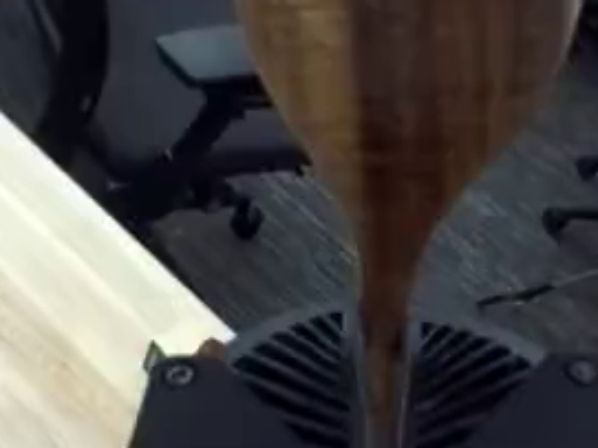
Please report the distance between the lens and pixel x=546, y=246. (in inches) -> About 89.0 in.
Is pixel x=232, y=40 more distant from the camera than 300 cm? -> Nope.
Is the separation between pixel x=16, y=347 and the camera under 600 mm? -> Yep.
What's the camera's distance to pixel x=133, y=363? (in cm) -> About 49.3 cm.
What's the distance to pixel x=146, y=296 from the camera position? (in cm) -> About 53.1 cm.
